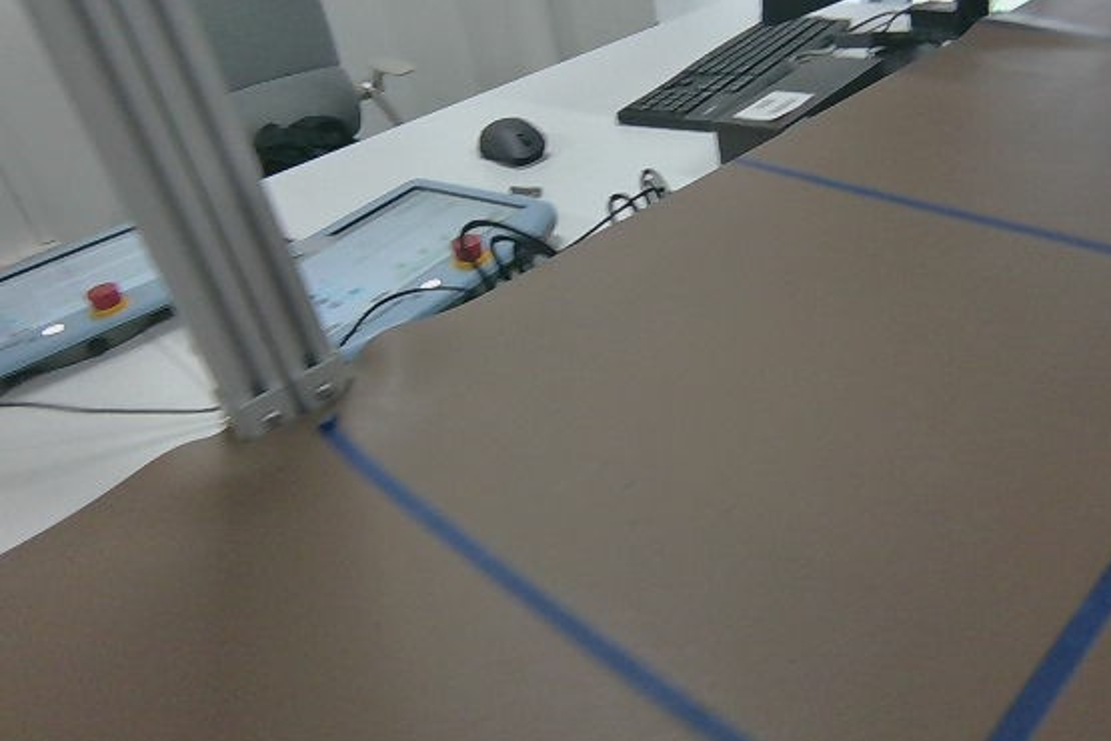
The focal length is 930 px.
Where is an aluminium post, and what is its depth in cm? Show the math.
Location: (191, 173)
Opposite edges: (88, 136), (220, 79)
Size in pixels = √((220 - 88)² + (136 - 79)²) = 144 px
Real size ≈ 6.2 cm
Distance = focal length · real size / size in pixels = 930 · 6.2 / 144 = 40.0 cm
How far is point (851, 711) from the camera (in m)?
0.296
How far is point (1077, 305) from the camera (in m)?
0.451
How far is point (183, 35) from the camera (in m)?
0.421
